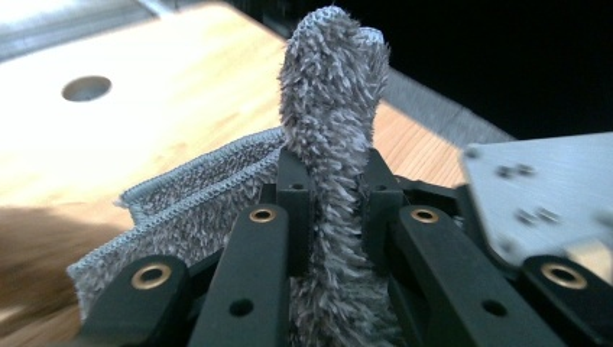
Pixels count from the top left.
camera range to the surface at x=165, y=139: 31.3 cm
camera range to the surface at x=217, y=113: 34.6 cm
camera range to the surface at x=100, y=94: 33.7 cm
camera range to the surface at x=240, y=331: 4.6 cm
